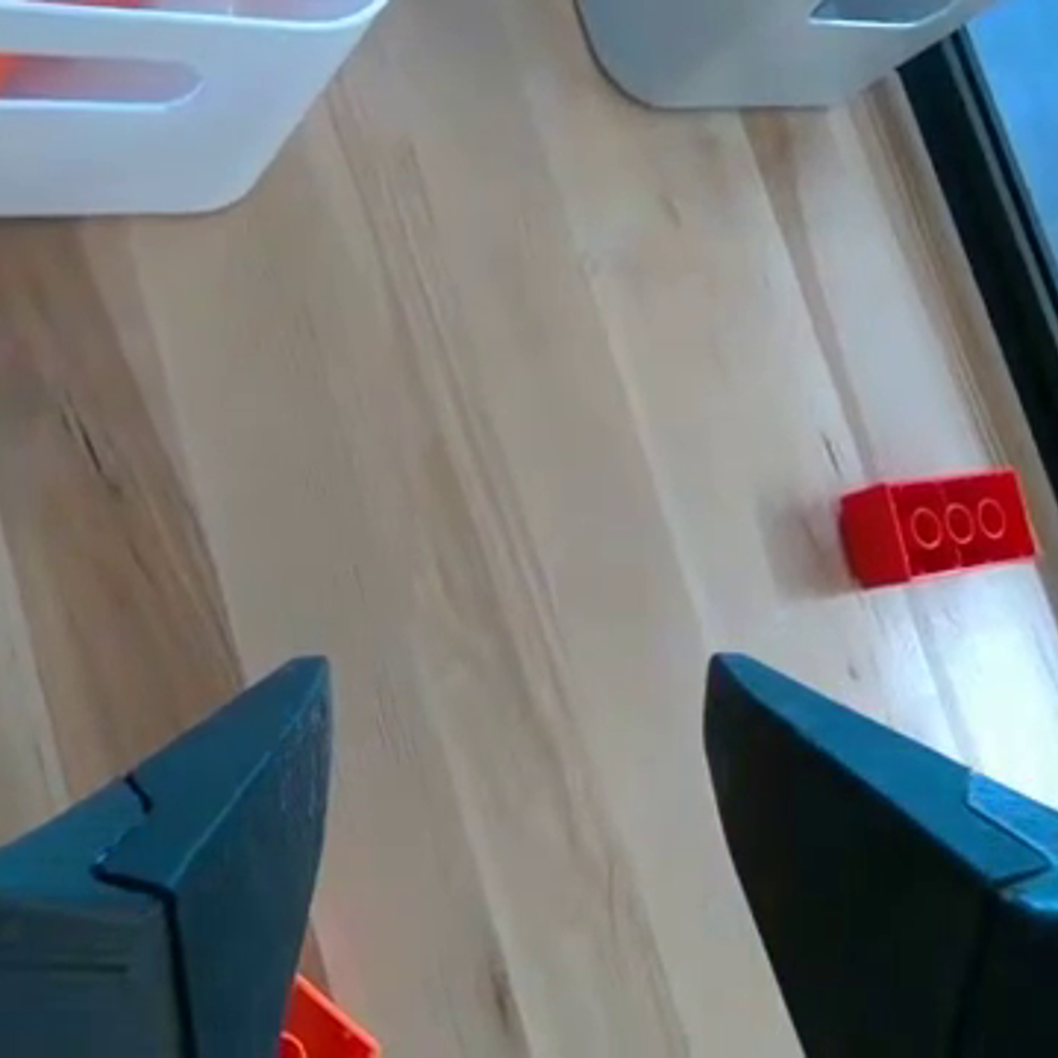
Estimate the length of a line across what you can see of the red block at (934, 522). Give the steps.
Physical size: about 2.9 cm
Opposite edges: (927, 481), (944, 571)
Size in pixels = sqrt((944 - 927)^2 + (571 - 481)^2) = 92 px
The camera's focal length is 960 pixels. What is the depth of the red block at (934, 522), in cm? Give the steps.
Depth = focal length * physical size / size in pixels = 960 * 2.9 / 92 = 30.3 cm
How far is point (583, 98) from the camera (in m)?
0.305
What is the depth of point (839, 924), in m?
0.077
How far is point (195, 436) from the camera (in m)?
0.230
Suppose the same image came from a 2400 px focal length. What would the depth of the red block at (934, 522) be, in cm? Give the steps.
Depth = focal length * physical size / size in pixels = 2400 * 2.9 / 92 = 75.7 cm
